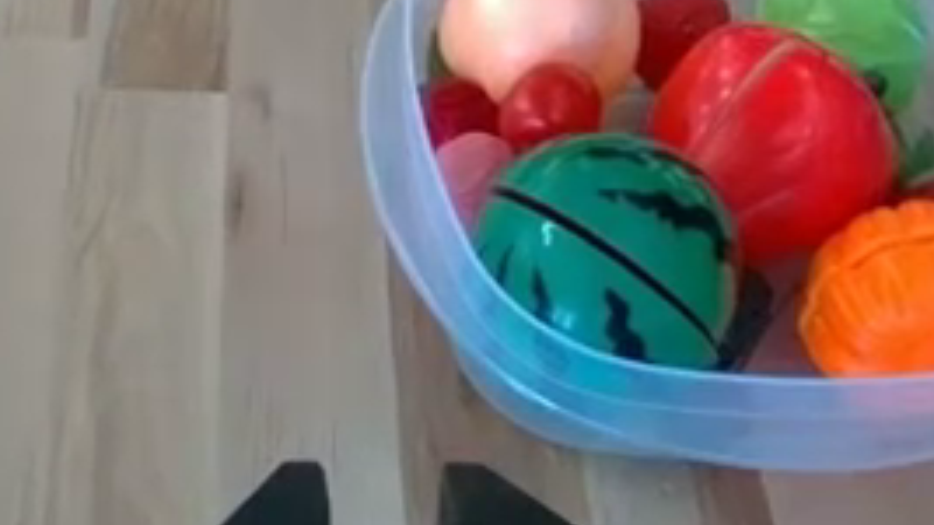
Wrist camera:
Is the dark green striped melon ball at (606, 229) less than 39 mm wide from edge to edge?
Nope.
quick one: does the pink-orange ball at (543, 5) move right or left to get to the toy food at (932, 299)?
Right.
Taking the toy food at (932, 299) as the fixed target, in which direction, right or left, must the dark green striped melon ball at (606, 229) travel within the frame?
Right.
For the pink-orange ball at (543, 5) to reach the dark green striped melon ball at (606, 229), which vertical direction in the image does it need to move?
Down.
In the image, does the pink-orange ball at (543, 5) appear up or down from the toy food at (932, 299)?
Up.
